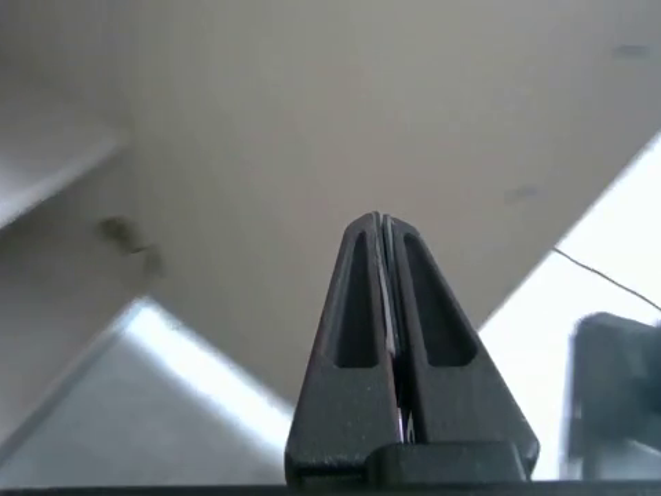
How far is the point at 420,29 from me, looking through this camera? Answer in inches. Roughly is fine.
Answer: The camera is 12 inches from the point at 420,29.
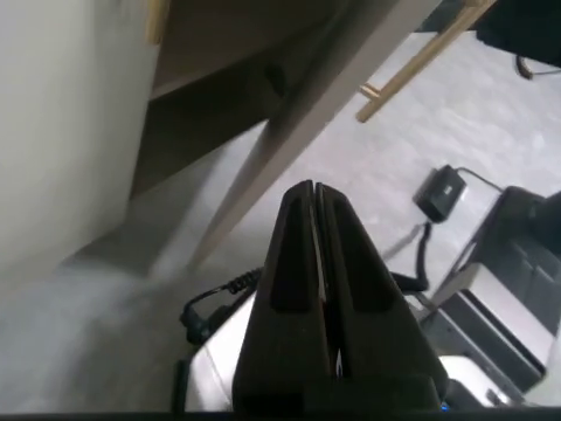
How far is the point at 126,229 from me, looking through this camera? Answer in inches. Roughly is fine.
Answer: The camera is 27 inches from the point at 126,229.
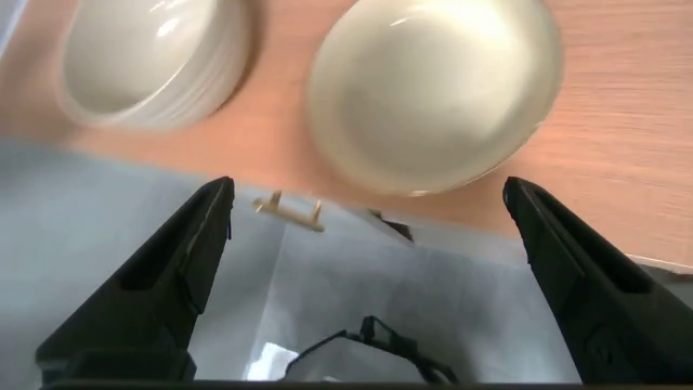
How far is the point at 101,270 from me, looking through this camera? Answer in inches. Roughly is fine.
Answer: The camera is 24 inches from the point at 101,270.
